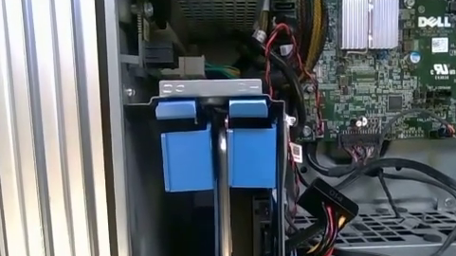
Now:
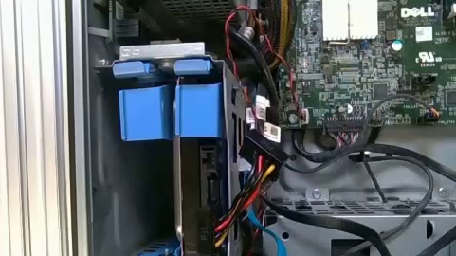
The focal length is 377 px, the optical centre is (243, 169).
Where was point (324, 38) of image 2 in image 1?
[342, 46]
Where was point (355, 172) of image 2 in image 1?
[365, 184]
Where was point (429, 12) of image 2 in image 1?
[446, 23]
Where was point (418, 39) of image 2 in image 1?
[434, 50]
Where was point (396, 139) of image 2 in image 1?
[406, 151]
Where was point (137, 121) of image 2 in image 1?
[182, 170]
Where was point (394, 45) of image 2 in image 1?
[412, 56]
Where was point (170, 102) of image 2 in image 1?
[214, 144]
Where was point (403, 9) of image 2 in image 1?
[420, 19]
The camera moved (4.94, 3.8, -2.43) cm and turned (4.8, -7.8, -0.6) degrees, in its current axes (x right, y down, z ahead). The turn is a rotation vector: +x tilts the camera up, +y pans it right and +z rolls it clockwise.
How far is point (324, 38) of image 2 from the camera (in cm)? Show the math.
In image 1: (342, 46)
Lens distortion: small
Corrected for the turn = (342, 46) rotated by (-4.8, 7.8, 0.6) degrees = (397, 77)
Shift in x = 397 - 324 = 73 px
Pixels from centre = 397 - 243 = 154 px
Depth = (focal length * move right - pixels from centre * move ahead) / shift = (377 * 4.94 - 154 * (-2.43)) / 73 = (1862.38 - (-374.22)) / 73 = 2236.6 / 73 = 30.6 cm
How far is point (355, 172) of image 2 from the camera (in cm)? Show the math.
In image 1: (365, 184)
Lens distortion: small
Corrected for the turn = (365, 184) rotated by (-4.8, 7.8, 0.6) degrees = (426, 219)
Shift in x = 426 - 355 = 71 px
Pixels from centre = 426 - 243 = 183 px
Depth = (focal length * move right - pixels from centre * move ahead) / shift = (377 * 4.94 - 183 * (-2.43)) / 71 = (1862.38 - (-444.69)) / 71 = 2307.07 / 71 = 32.5 cm
